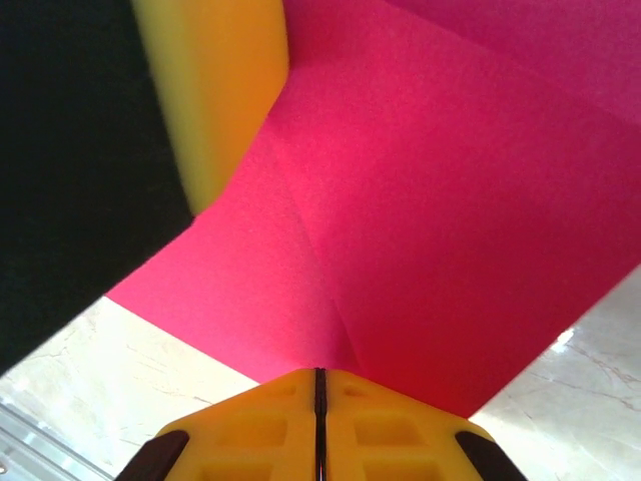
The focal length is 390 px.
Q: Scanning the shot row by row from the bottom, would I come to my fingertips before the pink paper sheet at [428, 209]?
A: yes
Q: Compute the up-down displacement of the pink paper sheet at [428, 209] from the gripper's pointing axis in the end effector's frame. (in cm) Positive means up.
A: 4
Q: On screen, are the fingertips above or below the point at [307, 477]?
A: above
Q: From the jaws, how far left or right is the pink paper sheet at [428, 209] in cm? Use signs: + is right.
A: 2
